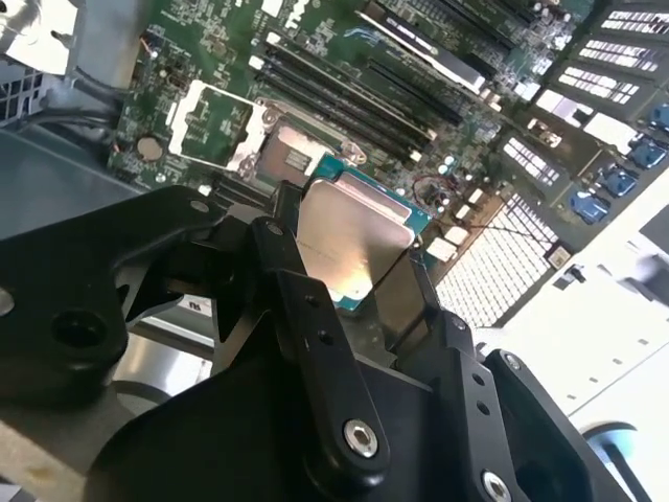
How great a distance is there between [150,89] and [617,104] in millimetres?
330

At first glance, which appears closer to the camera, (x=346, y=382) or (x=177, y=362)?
(x=346, y=382)

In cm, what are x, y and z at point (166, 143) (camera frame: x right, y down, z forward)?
(-14.2, -9.1, 35.0)

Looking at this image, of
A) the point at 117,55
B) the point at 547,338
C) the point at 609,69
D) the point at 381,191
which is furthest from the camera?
the point at 547,338

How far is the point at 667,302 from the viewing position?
0.432 m

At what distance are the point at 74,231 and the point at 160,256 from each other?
1.9cm

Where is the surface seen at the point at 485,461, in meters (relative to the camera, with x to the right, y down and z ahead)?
(0.026, 0.036, 0.069)

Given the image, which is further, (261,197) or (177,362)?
(177,362)

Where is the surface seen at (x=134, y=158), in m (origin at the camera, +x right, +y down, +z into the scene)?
(-0.173, -0.080, 0.357)

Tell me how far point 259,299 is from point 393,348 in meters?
0.055

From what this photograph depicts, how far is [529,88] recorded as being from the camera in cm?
32.8

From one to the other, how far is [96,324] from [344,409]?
0.041 m

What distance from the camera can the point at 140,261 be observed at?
0.084 m

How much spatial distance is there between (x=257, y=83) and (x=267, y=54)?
0.083 ft

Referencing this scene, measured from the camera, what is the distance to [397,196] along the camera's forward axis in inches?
5.53

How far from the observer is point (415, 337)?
4.81 inches

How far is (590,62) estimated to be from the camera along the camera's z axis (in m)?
0.287

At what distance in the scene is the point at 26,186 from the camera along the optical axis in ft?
1.015

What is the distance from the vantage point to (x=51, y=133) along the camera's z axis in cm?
36.0

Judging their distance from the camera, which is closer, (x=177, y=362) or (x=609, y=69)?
(x=609, y=69)

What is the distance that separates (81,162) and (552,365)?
0.578 metres

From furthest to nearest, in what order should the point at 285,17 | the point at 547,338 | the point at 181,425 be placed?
1. the point at 547,338
2. the point at 285,17
3. the point at 181,425

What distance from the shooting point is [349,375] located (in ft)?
0.238
